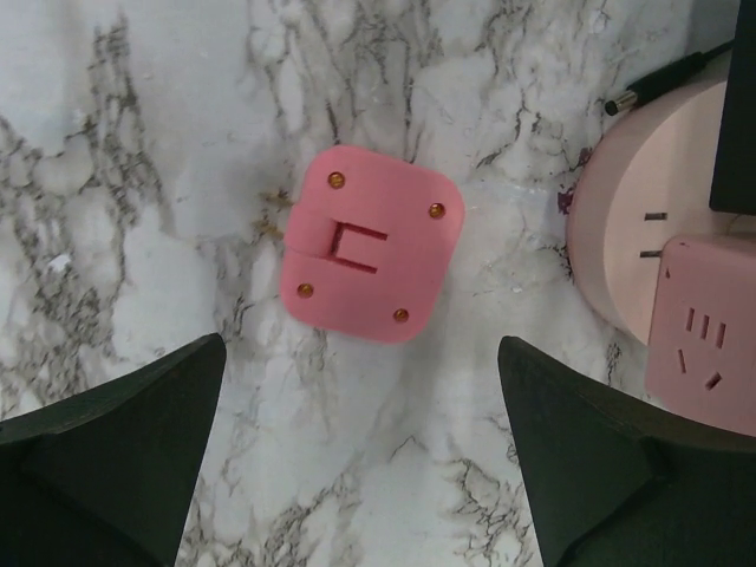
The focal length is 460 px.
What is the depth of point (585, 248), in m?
0.165
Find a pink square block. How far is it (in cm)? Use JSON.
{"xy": [369, 243], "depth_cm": 16.1}
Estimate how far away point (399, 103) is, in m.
0.166
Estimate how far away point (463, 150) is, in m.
0.171
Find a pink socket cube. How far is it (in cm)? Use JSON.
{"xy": [709, 318], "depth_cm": 13.3}
